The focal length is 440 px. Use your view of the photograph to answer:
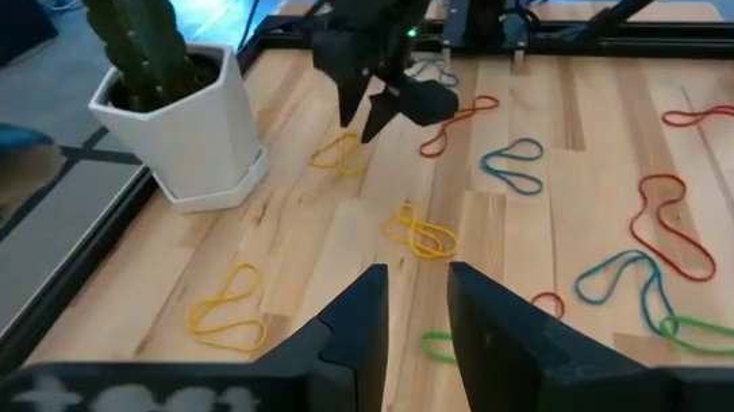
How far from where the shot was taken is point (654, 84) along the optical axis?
56.3 centimetres

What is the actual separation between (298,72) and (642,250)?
1.710ft

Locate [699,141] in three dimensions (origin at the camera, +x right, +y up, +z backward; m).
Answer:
(0.380, 0.074, -0.483)

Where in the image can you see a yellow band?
[339,153]

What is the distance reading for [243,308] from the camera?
401 mm

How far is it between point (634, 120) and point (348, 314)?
56.5cm

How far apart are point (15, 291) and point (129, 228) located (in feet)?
4.612

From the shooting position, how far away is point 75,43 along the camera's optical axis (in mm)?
2790

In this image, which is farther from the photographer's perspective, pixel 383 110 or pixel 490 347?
pixel 383 110

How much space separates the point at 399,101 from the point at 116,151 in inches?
76.57

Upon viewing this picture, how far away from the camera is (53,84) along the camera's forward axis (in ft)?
8.093

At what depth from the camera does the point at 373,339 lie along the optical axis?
0.069m

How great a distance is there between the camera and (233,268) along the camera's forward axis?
0.432 metres

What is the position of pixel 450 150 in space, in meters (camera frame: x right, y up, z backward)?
(0.100, 0.066, -0.516)

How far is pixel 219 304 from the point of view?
0.407 m

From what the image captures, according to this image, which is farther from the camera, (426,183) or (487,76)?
(487,76)

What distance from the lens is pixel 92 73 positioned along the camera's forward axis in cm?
250.4

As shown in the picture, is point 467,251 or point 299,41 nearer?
point 467,251
